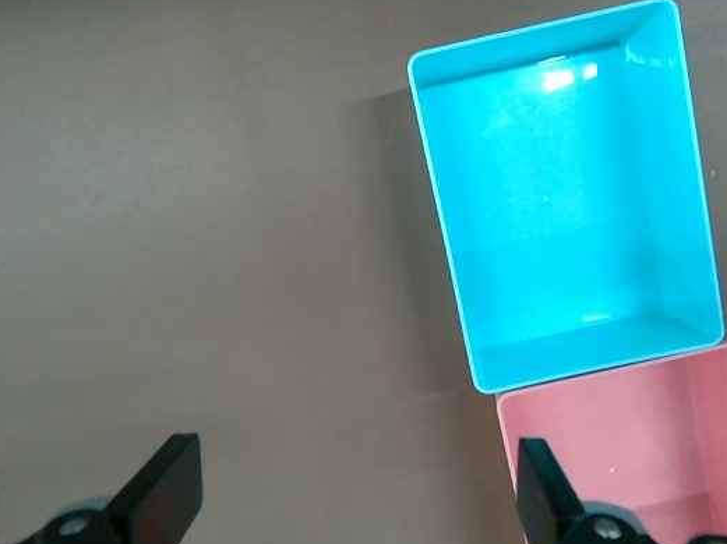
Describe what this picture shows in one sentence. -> An empty bright blue plastic bin sits next to a partly visible pink bin on a plain grey-brown surface, with two black gripper fingers at the bottom edge.
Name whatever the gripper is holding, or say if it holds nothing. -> Nothing
Distance of point (50,10) from the lens? -> 0.583 meters.
Work out how far the blue bin @ (564,182) is from the camera's viewpoint. -> 0.569 meters.
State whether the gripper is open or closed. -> Open
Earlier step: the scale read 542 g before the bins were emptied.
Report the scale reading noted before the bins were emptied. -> 542 g
depth of point (479,530) -> 0.640 meters.
